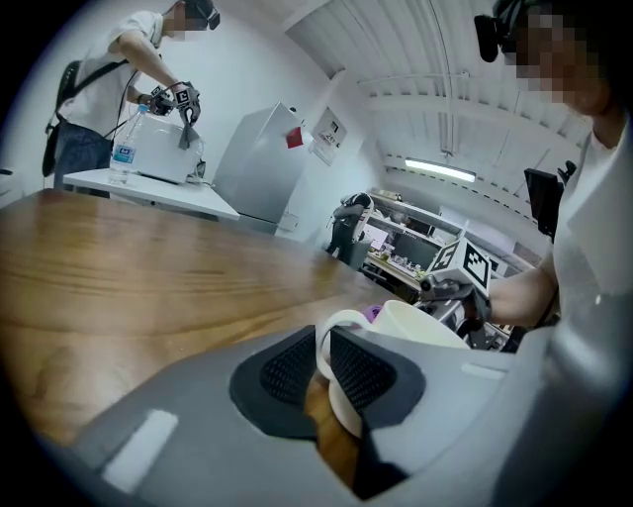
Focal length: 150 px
**Question:** Would the spot at pixel (441, 169) be more than 400 centimeters from the camera in this shot? (yes/no)
**Answer:** no

**Question:** what's the real distance the spot at pixel (280, 261) to the mug seen at (419, 328)
In centimetres, please.
**Answer:** 29.9 centimeters

**Question:** Find the depth of the mug seen at (419, 328). In centimetres, please.
**Answer:** 12.3 centimeters

**Question:** Judging from the image, how far is the spot at pixel (399, 159) from the spot at pixel (265, 211) in centimetres?
**Answer:** 339.7 centimeters

